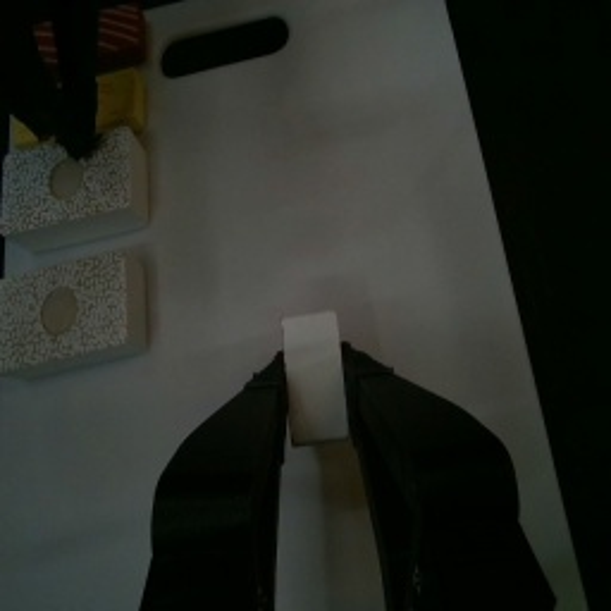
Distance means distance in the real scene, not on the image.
> Tell me how far it is between the spot at pixel 292,461 and the spot at pixel 330,457. Tell me briefly.
Roughly 1.5 cm in a straight line.
> For this image, determine the depth of the spot at pixel 330,457. Tell me briefly.
Roughly 14.3 cm.
> Guess how far the spot at pixel 292,461 is from the lens. Tell me briefly.
14.4 cm, roughly.
